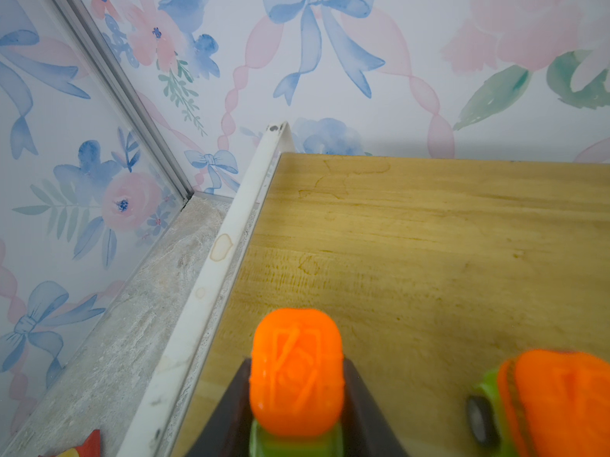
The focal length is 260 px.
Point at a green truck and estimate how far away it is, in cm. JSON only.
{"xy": [296, 398], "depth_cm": 6.5}
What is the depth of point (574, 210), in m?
0.127
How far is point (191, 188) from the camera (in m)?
0.708
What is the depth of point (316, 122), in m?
0.438
